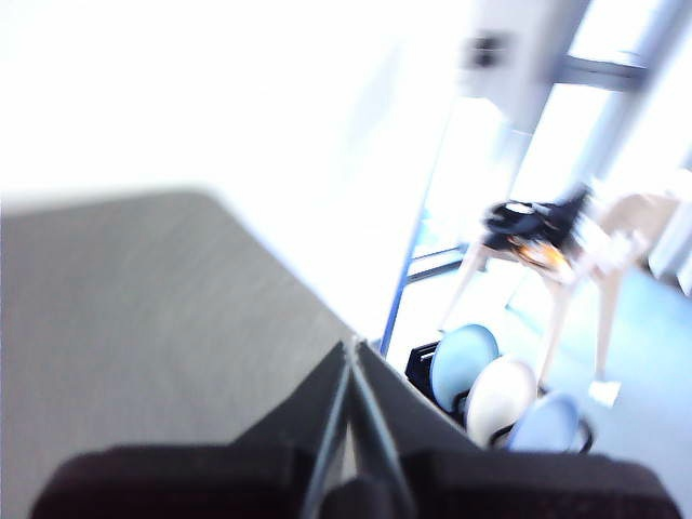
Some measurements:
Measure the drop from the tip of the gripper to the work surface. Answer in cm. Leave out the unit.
24.0
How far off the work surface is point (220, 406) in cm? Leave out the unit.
0.0
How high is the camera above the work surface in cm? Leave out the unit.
32.4
